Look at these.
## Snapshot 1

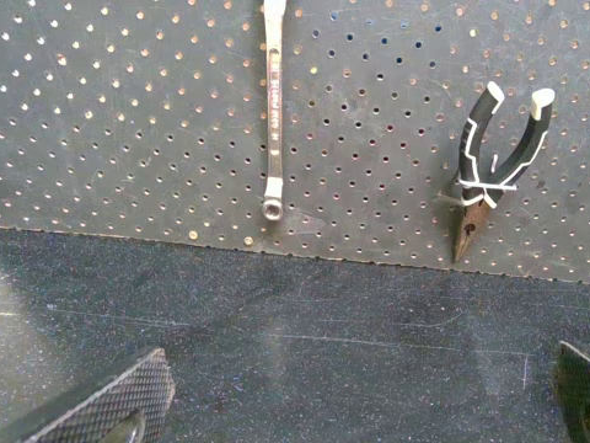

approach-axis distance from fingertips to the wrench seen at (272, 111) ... 23.8cm
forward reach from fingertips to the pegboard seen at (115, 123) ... 24.3cm
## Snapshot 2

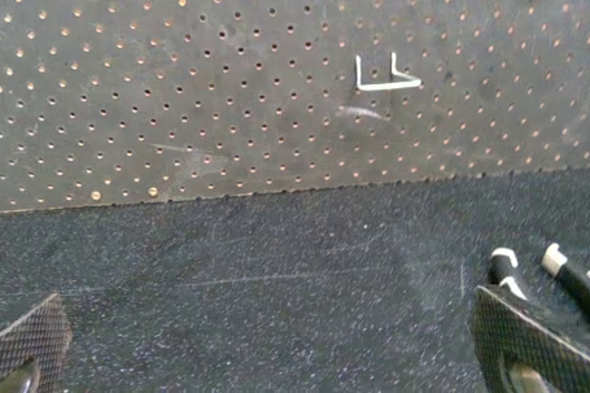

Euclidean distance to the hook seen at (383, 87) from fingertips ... 26.5cm
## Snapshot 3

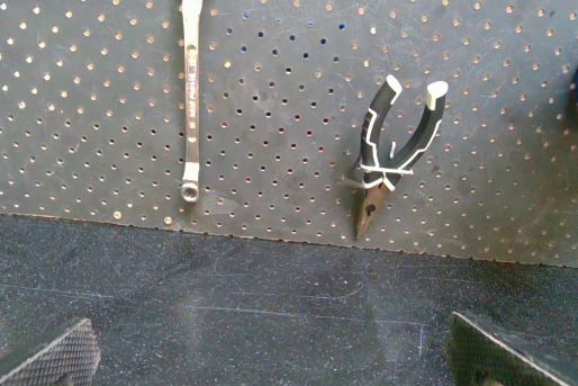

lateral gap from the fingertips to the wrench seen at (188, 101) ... left by 7.9cm
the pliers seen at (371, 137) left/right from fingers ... right by 7.5cm
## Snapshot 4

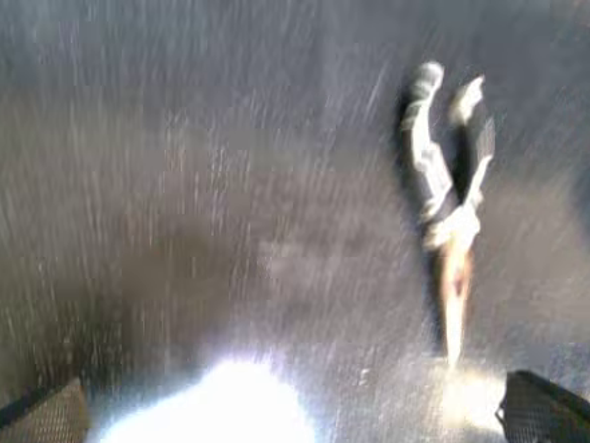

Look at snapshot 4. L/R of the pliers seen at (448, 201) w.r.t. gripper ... right
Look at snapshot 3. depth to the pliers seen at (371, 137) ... 30.2cm
